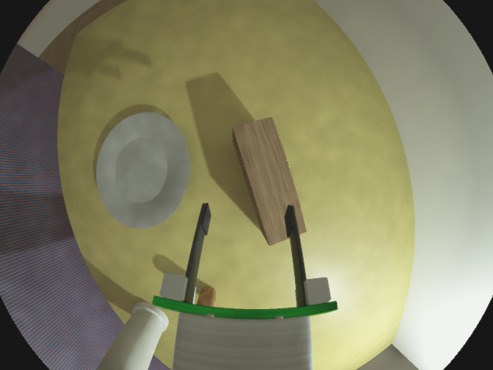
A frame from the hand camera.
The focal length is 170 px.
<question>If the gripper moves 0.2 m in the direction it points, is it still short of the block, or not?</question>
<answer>No</answer>
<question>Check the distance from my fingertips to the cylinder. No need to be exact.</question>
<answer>0.22 m</answer>
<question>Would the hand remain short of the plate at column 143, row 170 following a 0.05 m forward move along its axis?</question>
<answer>Yes</answer>
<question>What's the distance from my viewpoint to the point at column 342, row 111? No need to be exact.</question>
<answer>0.29 m</answer>
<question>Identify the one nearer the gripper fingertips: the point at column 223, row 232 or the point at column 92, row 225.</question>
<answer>The point at column 223, row 232</answer>
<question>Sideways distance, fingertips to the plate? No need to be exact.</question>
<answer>0.19 m to the left</answer>
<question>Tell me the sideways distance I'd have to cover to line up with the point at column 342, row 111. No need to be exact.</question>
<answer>0.20 m to the right</answer>
